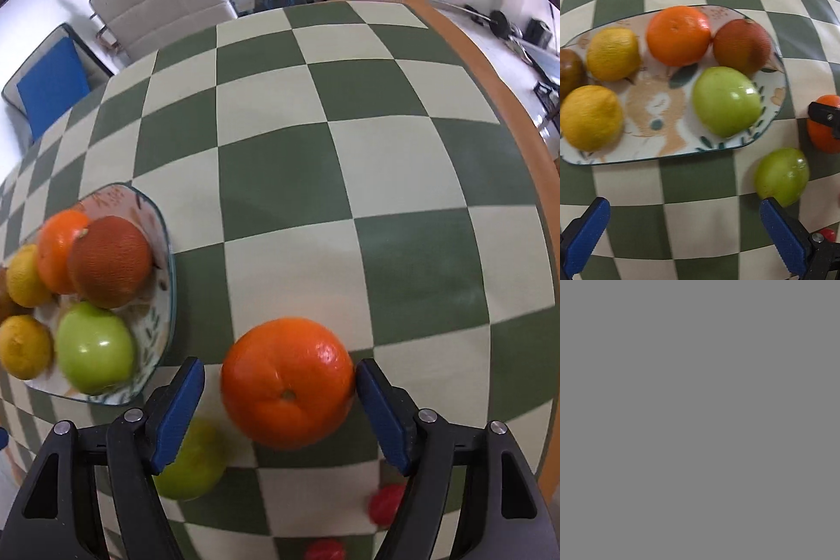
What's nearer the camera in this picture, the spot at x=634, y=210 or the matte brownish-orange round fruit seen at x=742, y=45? the matte brownish-orange round fruit seen at x=742, y=45
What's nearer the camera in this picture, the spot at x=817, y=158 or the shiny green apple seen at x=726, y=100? the shiny green apple seen at x=726, y=100
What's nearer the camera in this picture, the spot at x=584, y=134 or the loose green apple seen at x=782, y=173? the spot at x=584, y=134
